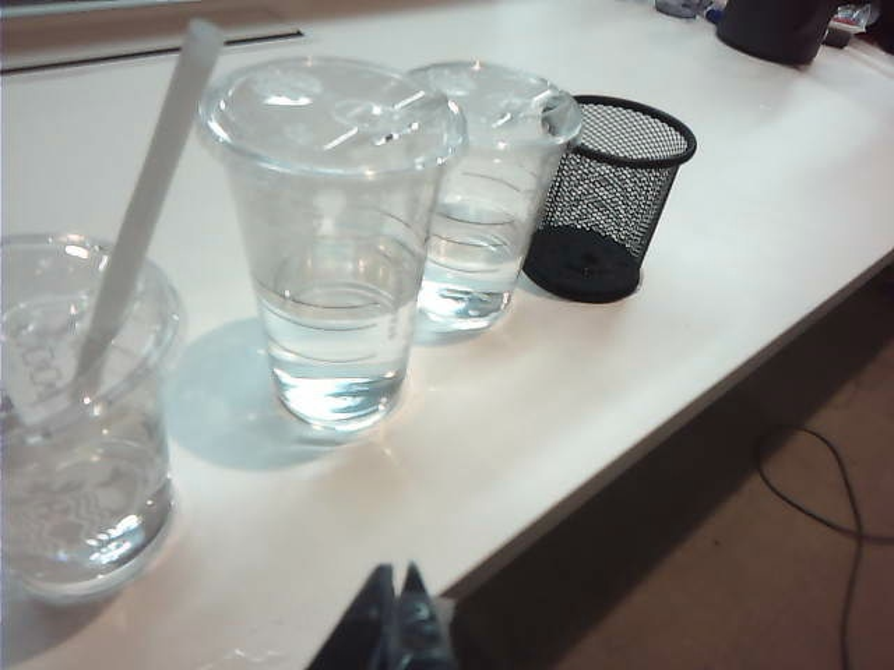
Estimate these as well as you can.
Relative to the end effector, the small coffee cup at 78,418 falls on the left.
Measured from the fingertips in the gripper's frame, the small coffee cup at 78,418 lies 3.7 inches to the left, 0.9 inches down and 2.9 inches forward.
